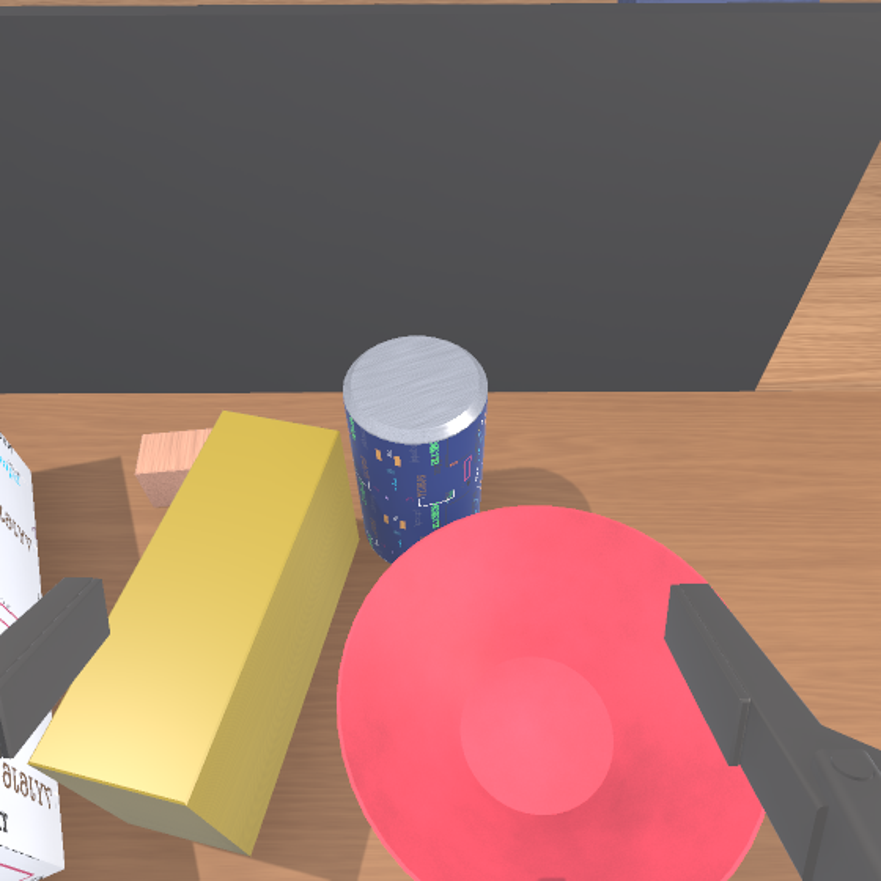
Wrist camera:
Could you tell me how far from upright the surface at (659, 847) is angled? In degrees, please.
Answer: 39
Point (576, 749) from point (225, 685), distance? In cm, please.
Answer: 17.1
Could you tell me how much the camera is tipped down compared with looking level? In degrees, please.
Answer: 51
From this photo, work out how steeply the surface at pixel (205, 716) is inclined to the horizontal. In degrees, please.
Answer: 0
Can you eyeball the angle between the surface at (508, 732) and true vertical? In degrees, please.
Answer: 90
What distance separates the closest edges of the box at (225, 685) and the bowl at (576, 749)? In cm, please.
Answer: 2.6
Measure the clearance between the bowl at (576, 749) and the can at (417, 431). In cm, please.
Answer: 0.9
